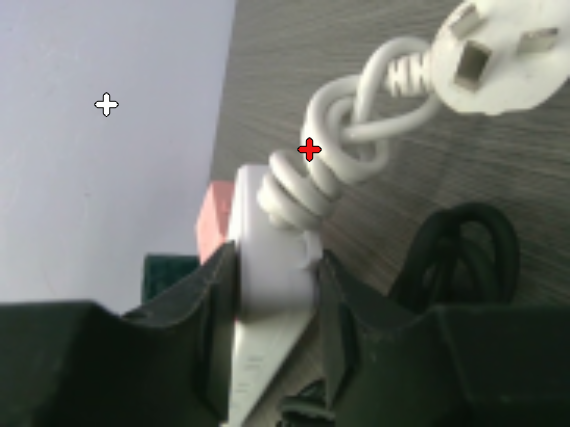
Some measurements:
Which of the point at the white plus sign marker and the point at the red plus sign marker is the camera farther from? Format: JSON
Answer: {"value": "point at the white plus sign marker"}
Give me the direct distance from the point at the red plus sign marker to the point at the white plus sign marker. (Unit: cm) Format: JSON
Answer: {"value_cm": 49.0}
